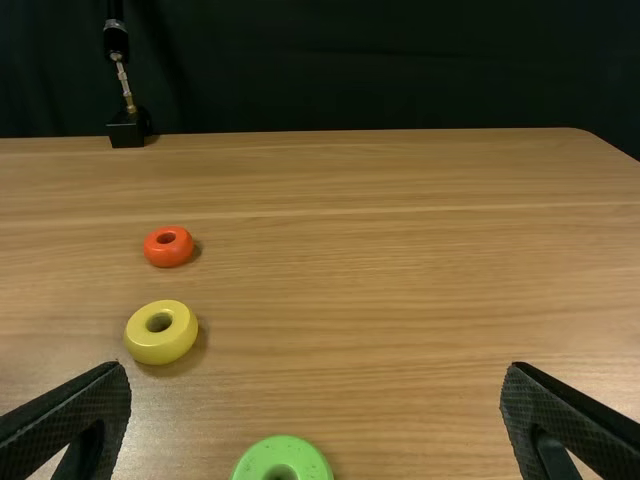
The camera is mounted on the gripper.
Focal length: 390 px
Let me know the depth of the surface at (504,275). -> 33.6 centimeters
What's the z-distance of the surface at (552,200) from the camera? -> 43.5 centimeters
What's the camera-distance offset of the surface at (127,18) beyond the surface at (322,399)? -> 35.7 centimeters
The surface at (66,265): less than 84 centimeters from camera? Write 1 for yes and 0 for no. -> 1
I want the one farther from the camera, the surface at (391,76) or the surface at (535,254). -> the surface at (391,76)
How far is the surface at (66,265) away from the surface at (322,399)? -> 26.4 centimeters
